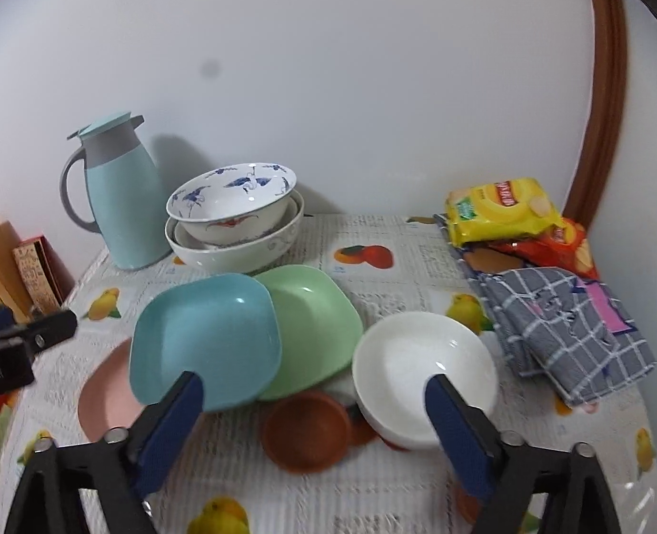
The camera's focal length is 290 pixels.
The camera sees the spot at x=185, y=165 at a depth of 43.9 cm.
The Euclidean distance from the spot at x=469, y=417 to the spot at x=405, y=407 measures 17.5 cm.
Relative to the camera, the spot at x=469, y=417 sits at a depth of 7.6 cm.
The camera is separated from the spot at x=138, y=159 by 33.0 cm.
